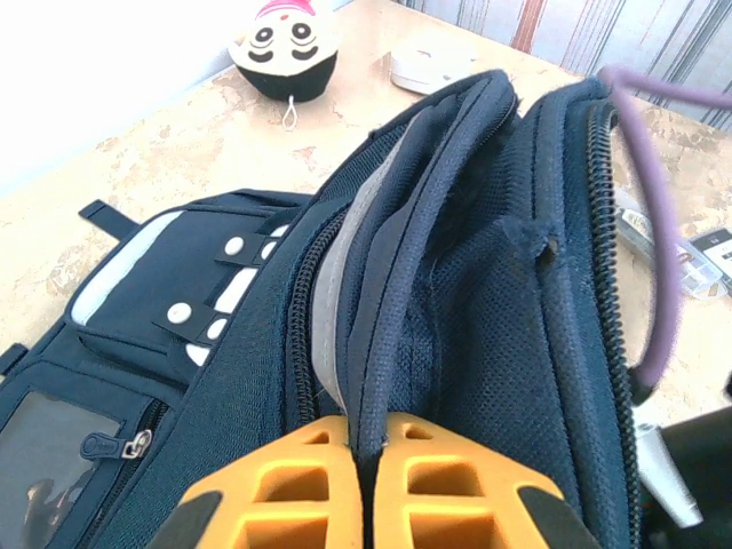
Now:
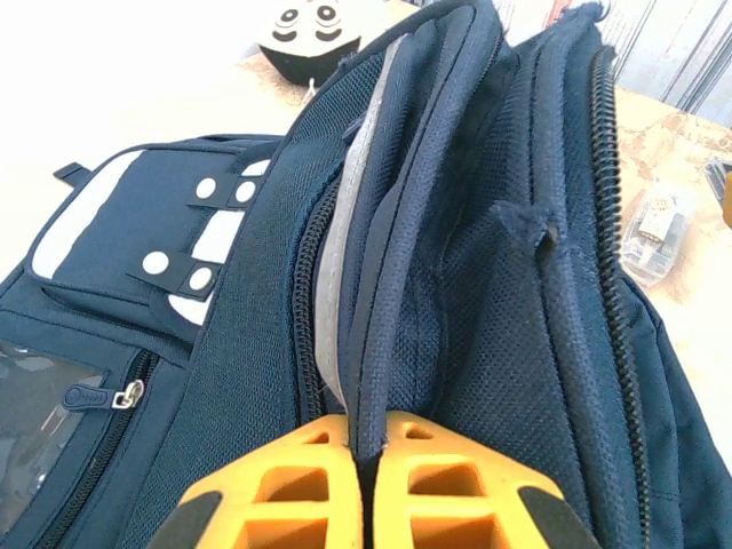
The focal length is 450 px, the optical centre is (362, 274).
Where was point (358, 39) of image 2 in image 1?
[335, 54]
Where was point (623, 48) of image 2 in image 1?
[599, 40]
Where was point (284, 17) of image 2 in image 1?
[258, 37]
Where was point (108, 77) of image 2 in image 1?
[87, 107]
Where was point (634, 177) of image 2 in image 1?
hidden
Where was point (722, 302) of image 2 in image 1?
[690, 307]
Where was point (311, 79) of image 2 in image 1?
[291, 96]
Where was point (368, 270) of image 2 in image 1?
moved
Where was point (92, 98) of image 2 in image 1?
[73, 130]
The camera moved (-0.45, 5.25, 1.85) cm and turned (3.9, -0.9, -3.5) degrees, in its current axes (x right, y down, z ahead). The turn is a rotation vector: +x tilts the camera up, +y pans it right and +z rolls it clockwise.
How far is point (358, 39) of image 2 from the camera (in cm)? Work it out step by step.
Same point in image 1: (335, 54)
Lens distortion: small
With the camera's turn undone = (335, 54) rotated by (-3.9, 0.9, 3.5) degrees = (355, 90)
Disparity in y = 90 - 39 = 51 px
Pixels from centre = 90 - 274 = -184 px
Depth = (focal length * move down - pixels from centre * move ahead) / disparity = (450 * 5.25 - (-184) * 1.85) / 51 = (2362.5 - (-340.4)) / 51 = 2702.9 / 51 = 53.0 cm
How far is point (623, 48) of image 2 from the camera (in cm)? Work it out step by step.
Same point in image 1: (599, 40)
Lens distortion: small
With the camera's turn undone = (599, 40) rotated by (-3.9, 0.9, 3.5) degrees = (613, 90)
Disparity in y = 90 - 48 = 42 px
Pixels from centre = 90 - 274 = -184 px
Depth = (focal length * move down - pixels from centre * move ahead) / disparity = (450 * 5.25 - (-184) * 1.85) / 42 = (2362.5 - (-340.4)) / 42 = 2702.9 / 42 = 64.4 cm
